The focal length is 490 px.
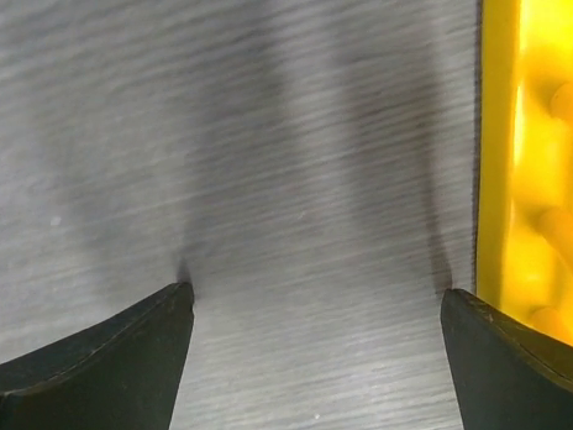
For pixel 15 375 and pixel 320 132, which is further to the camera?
pixel 320 132

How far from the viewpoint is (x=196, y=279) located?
0.494 feet

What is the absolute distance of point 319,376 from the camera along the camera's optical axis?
0.167 metres

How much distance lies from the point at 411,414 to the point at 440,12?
0.452ft

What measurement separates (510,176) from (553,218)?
1.8 centimetres

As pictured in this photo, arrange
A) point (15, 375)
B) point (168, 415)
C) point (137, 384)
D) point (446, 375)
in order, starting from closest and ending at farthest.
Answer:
point (15, 375) → point (137, 384) → point (168, 415) → point (446, 375)

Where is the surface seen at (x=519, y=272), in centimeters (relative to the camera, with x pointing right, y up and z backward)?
(6.9, -1.7, -13.7)

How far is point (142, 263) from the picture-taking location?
5.86 inches

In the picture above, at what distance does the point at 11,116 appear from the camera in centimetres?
13.0

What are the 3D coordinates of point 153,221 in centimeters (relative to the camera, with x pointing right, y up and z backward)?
(-3.8, -0.2, -14.2)

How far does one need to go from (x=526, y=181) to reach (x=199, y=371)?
12.2 cm

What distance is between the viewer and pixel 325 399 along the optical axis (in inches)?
6.79

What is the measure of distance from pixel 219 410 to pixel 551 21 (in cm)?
16.1

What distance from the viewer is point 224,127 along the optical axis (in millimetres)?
129

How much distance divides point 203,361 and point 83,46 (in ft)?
0.337

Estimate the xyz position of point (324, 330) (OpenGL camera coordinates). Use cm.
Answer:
(1.3, -3.8, -15.8)

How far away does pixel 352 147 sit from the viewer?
5.10 inches

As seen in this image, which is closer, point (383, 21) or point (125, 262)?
point (383, 21)

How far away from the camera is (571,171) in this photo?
0.409 feet

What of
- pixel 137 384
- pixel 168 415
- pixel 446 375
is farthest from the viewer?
pixel 446 375

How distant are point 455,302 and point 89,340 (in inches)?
3.71

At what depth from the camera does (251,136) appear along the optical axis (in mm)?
129

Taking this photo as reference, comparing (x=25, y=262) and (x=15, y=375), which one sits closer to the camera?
(x=15, y=375)
